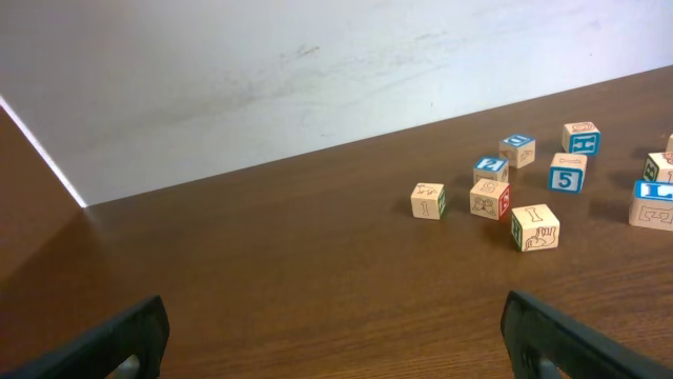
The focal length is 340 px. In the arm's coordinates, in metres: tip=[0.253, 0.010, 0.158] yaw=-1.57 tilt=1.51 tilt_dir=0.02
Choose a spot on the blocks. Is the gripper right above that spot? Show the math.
Blocks: at (535, 225)
Spot straight below the gripper: below the picture
Error right in the picture ≈ 0.146 m
Error up in the picture ≈ 0.179 m
Picture right, in the arm's axes = (cos(yaw), sin(yaw)) = (cos(-1.57), sin(-1.57)) = (0.001, -1.000)
Picture up, in the arm's axes = (-sin(yaw), cos(yaw)) = (1.000, 0.001)
Move = error right × picture right + error up × picture up = 0.146 × (0.001, -1.000) + 0.179 × (1.000, 0.001) = (0.179, -0.146) m
Target = tip + move = (0.253, 0.010) + (0.179, -0.146) = (0.432, -0.136) m
Distance to move = √(0.179² + (-0.146)²) = 0.231 m
Lined up (within 0.02 m)? 0.231 ≥ 0.02, so no
